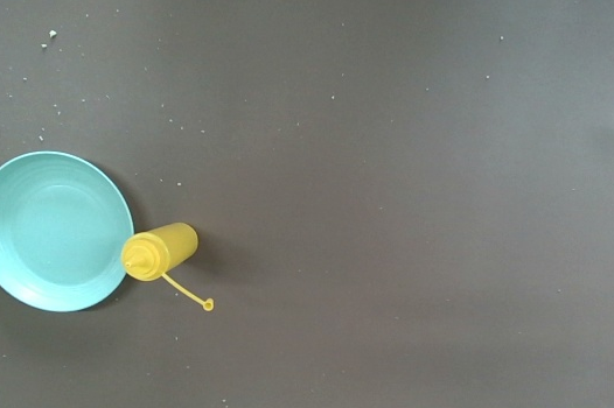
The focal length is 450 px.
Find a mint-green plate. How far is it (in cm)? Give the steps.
Location: (51, 231)
Opposite edges: (36, 308), (67, 154)
Span in the image = √((67 - 36)² + (308 - 154)²) = 157 px
Actual span ≈ 19.9 cm
Distance = focal length × actual span / span in the image = 450 × 19.9 / 157 = 57.0 cm
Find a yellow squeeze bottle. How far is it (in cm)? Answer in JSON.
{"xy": [161, 252], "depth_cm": 43.3}
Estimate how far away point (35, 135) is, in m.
0.55
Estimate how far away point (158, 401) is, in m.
0.62
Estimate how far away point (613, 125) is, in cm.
54.1
